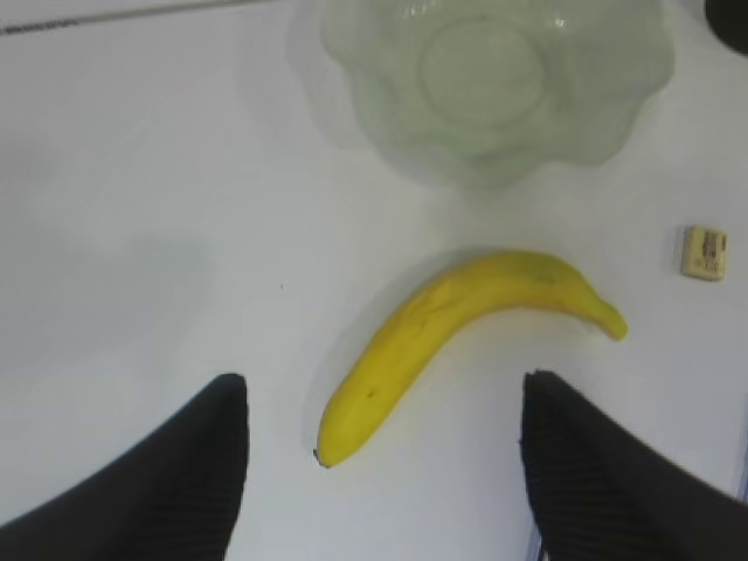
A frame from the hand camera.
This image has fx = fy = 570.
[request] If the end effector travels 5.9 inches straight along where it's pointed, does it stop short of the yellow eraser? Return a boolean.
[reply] True
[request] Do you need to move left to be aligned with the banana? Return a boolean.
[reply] False
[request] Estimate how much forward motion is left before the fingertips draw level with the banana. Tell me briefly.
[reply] 8.2 inches from the fingertips.
